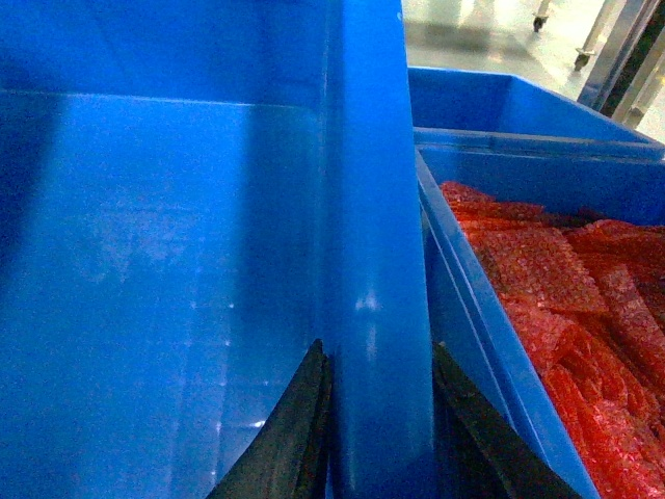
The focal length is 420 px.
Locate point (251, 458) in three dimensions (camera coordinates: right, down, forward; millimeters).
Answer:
(-14, 32, 66)

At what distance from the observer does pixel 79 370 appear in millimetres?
211

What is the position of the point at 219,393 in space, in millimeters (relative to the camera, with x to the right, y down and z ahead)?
(-62, 69, 211)

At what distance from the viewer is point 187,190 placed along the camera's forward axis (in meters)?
0.257

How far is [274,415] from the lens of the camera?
0.073 meters

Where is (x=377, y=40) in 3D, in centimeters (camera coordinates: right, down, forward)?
(1.0, -5.7, 10.7)

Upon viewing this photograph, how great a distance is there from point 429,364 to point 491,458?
0.74 inches

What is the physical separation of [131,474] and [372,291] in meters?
0.171

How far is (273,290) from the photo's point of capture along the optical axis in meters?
0.238

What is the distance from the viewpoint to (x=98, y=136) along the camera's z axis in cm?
26.7

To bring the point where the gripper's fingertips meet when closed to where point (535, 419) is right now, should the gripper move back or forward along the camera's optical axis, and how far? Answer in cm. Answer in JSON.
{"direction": "forward", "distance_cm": 8.5}

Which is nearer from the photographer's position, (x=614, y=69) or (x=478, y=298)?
(x=478, y=298)

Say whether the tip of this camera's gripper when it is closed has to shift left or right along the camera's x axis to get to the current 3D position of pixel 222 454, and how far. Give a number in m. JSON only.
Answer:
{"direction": "left", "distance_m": 0.063}

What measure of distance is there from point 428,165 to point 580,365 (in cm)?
26.7

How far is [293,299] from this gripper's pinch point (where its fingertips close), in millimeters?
136

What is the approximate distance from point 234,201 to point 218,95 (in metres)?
0.080

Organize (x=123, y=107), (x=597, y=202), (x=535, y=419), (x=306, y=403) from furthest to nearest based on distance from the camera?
1. (x=597, y=202)
2. (x=123, y=107)
3. (x=535, y=419)
4. (x=306, y=403)

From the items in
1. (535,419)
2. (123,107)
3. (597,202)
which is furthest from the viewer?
(597,202)

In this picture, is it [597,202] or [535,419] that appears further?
[597,202]

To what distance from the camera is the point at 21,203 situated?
247 millimetres

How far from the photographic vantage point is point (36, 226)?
24.2 centimetres

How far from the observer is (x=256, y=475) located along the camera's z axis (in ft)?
0.207

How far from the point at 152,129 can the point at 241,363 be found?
166mm

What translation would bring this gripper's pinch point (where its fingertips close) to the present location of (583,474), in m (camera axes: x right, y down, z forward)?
(0.090, 0.066, 0.067)

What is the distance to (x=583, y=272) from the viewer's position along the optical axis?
0.401m

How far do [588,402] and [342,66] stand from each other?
0.272m

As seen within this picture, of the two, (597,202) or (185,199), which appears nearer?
(185,199)
